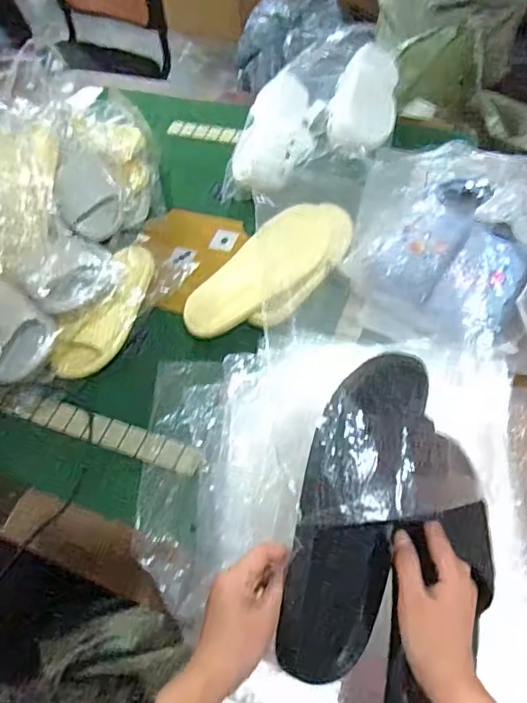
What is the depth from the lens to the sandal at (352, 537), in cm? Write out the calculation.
Edge pixels: (385, 353), (317, 684)
True size across the view ~ 29.0 cm
Size in pixels = sqrt((385 - 317)**2 + (684 - 353)**2) = 338 px
Focal length ~ 530 px
Depth = focal length * true size / size in pixels = 530 * 29.0 / 338 = 45.5 cm
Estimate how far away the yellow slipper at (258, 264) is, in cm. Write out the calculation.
Edge pixels: (204, 338), (342, 208)
True size across the view ~ 29.5 cm
Size in pixels = sqrt((342 - 204)**2 + (338 - 208)**2) = 190 px
Depth = focal length * true size / size in pixels = 530 * 29.5 / 190 = 82.3 cm
